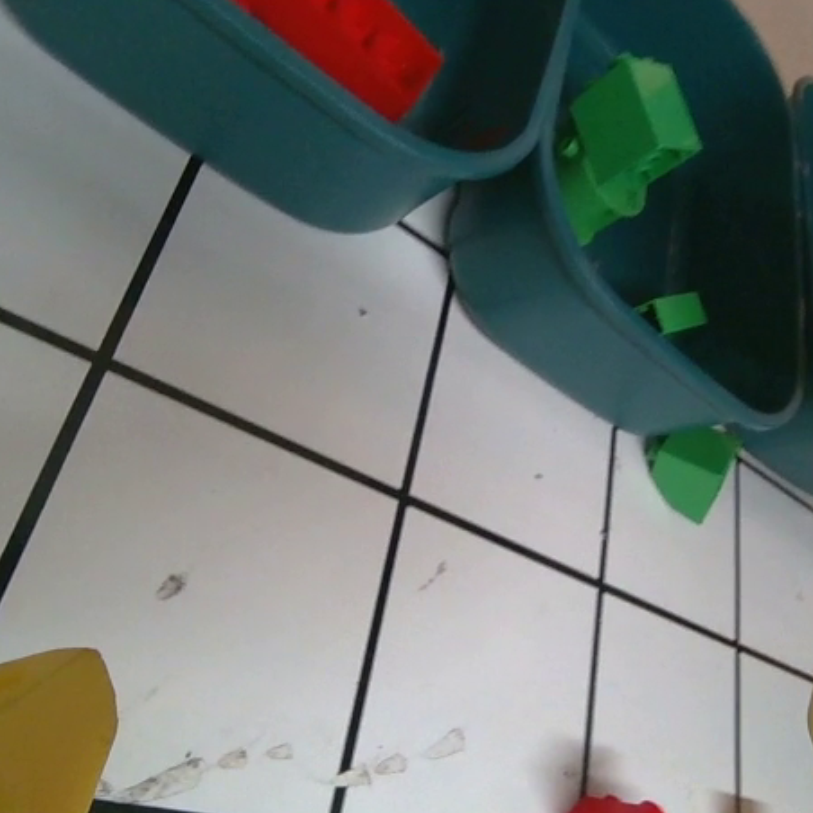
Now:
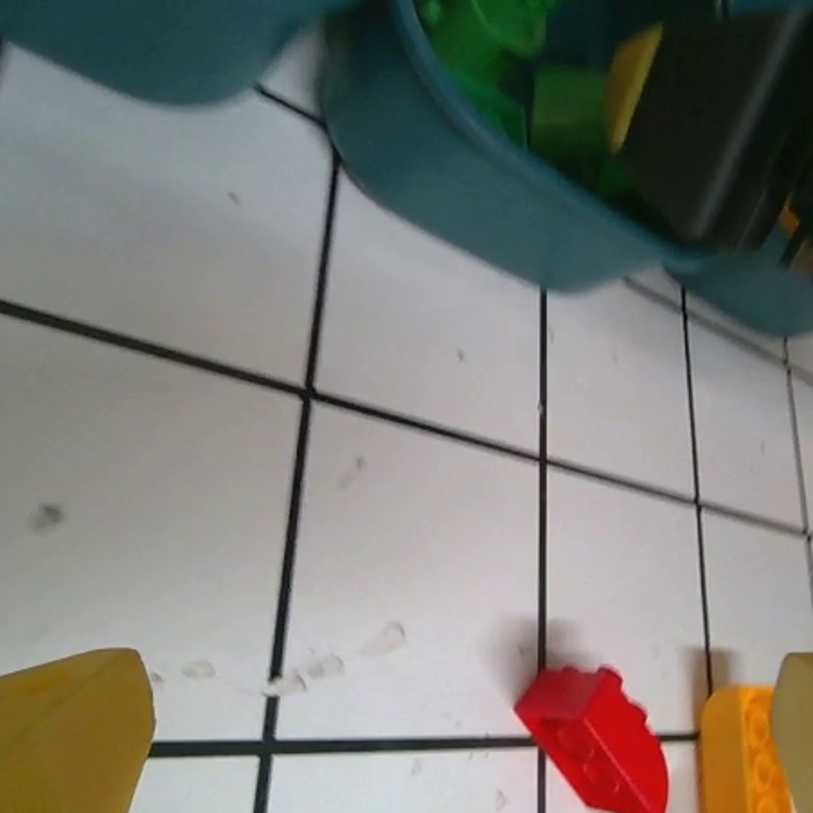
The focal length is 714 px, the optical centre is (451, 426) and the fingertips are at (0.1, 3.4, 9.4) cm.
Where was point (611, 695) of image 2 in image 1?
out of view
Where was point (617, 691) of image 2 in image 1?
out of view
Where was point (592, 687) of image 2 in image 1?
out of view
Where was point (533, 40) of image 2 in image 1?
[634, 205]
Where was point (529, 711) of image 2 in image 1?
out of view
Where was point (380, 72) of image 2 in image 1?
[508, 217]
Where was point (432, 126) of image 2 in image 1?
[545, 267]
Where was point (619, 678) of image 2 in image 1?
out of view
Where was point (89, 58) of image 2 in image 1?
[271, 185]
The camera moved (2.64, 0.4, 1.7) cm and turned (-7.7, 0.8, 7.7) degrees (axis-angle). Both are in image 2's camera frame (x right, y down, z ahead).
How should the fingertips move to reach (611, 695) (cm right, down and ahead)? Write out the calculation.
In image 1: out of view, so can't triangulate
Estimated depth ≈ 22.5 cm
Right of the camera = (x − centre x) × depth ÷ focal length = (611 − 451) × 22.5 ÷ 714 = 5.0 cm
Down from the camera = (y − centre y) × depth ÷ focal length = (695 − 426) × 22.5 ÷ 714 = 8.5 cm
From the fingertips = (right, down, depth) − fingertips = (5.0, 8.5, 22.5) − (0.1, 3.4, 9.4) = (4.9, 5.1, 13.1) cm
If I closed now, would that point be between the fingertips? no
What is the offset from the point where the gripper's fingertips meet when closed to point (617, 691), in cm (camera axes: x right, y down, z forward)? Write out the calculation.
In image 1: out of view, so can't triangulate
Estimated depth ≈ 22.7 cm
Right of the camera = (x − centre x) × depth ÷ focal length = (617 − 451) × 22.7 ÷ 714 = 5.3 cm
Down from the camera = (y − centre y) × depth ÷ focal length = (691 − 426) × 22.7 ÷ 714 = 8.4 cm
From the fingertips = (right, down, depth) − fingertips = (5.3, 8.4, 22.7) − (0.1, 3.4, 9.4) = (5.2, 5.0, 13.3) cm
If I closed now, would that point be between the fingertips? no
